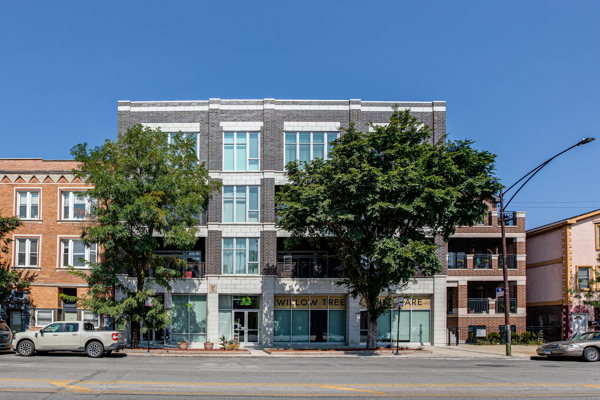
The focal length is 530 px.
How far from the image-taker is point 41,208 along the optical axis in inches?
1321

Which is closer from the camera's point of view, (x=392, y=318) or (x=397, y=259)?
(x=397, y=259)

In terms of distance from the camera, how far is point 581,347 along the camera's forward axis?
23781 millimetres

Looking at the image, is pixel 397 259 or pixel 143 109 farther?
pixel 143 109

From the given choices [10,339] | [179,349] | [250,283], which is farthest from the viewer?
[250,283]

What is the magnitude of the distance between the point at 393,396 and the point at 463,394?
1999mm

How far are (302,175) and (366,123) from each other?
4.65 m

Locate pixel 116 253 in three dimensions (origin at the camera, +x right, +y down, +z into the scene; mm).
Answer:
(-9494, 2769, 27234)

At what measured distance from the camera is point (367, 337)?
102 feet

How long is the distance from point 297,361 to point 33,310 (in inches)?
743

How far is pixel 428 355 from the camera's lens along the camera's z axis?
27453 millimetres

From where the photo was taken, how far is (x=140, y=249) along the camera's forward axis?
2642 centimetres

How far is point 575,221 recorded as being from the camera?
35.8 metres

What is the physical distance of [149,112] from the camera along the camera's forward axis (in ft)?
115

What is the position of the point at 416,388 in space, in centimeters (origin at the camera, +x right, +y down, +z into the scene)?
(333, 538, 1505)

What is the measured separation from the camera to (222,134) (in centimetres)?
3509

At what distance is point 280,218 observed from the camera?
116 feet

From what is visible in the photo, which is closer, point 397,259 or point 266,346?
point 397,259

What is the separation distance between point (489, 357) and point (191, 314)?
18149mm

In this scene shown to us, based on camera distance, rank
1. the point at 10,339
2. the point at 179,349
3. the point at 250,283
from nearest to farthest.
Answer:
the point at 10,339 → the point at 179,349 → the point at 250,283

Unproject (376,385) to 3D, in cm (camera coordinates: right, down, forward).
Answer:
(228, 551, 1568)

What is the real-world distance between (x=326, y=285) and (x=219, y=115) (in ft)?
43.6

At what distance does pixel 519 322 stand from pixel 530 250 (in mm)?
7311
